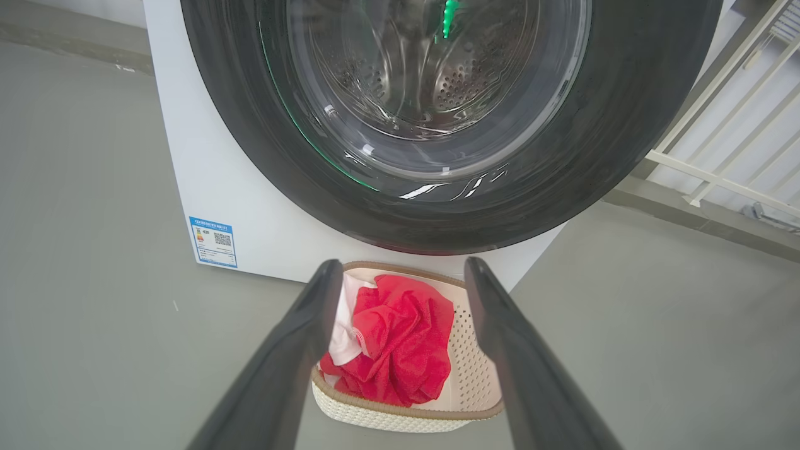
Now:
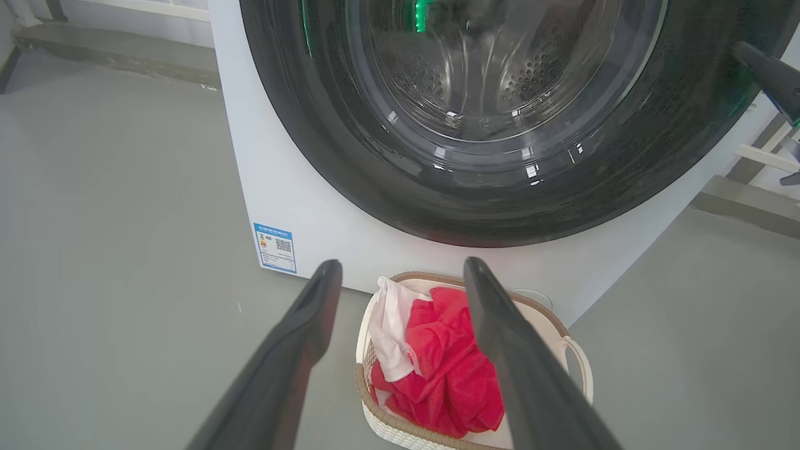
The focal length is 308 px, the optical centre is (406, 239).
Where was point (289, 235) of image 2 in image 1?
[228, 229]
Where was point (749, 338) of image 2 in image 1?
[640, 307]
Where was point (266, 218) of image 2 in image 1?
[203, 212]
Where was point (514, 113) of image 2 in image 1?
[450, 114]
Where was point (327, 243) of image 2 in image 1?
[270, 236]
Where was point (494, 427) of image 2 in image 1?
[435, 397]
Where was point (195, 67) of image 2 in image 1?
[109, 45]
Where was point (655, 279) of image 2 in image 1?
[568, 261]
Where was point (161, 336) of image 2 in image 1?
[87, 341]
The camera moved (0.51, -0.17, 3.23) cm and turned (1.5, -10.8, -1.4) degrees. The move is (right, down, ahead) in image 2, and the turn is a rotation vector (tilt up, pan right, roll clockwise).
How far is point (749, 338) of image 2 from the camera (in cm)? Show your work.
In image 1: (640, 307)
Lens distortion: too large to triangulate
Depth by eye ≈ 73.2 cm
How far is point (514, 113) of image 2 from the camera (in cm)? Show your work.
In image 1: (450, 114)
Lens distortion: small
Corrected for the turn = (450, 114) rotated by (-1.5, 10.8, 1.4) degrees = (514, 120)
Disparity in y = 120 - 113 = 7 px, too small to triangulate
Depth by eye ≈ 36.9 cm
